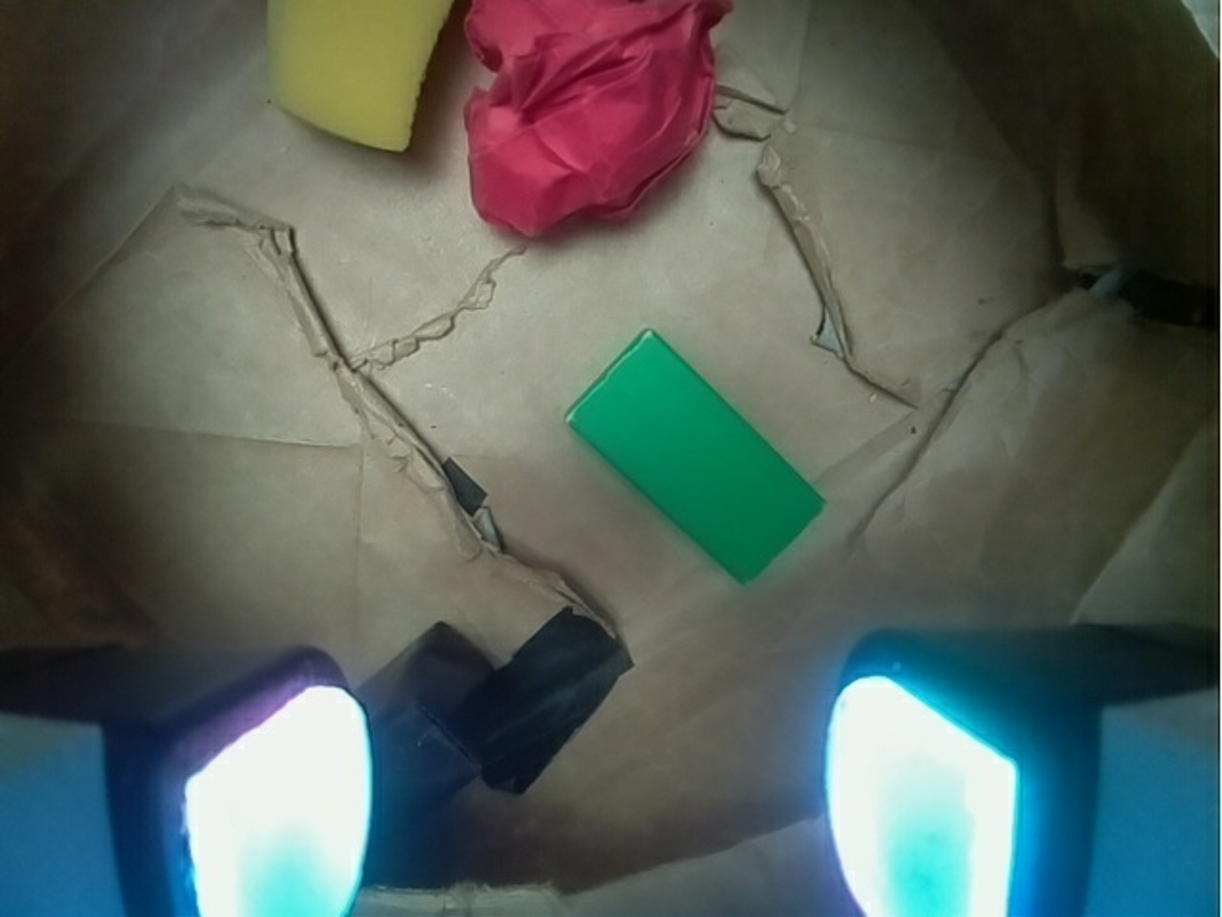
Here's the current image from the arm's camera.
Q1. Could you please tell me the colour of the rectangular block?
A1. The rectangular block is green.

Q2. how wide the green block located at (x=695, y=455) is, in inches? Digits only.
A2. 1.1

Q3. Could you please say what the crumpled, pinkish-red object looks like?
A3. A ball of crumpled paper

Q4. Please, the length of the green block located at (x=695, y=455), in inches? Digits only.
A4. 2.4

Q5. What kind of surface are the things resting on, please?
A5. Creased, torn brown paper

